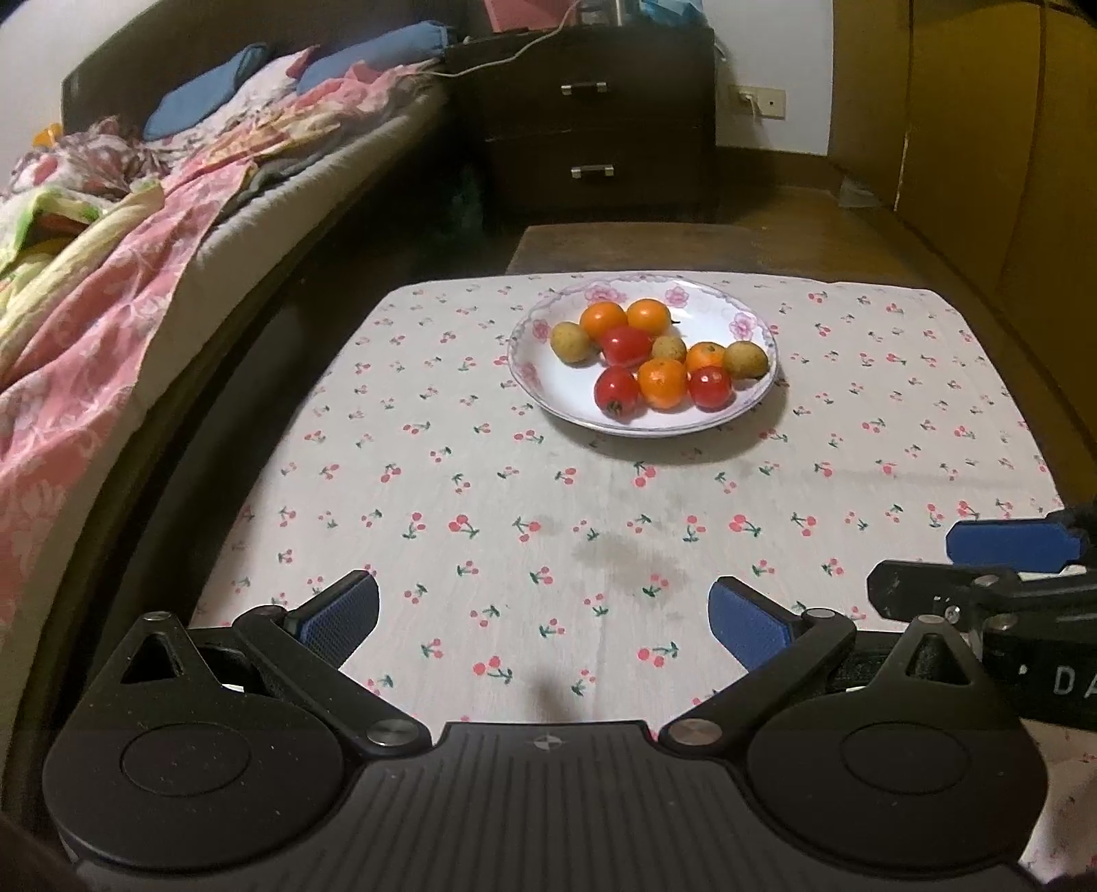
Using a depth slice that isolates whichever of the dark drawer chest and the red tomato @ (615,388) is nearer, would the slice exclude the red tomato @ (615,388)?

no

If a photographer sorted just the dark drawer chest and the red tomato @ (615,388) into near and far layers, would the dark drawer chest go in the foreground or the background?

the background

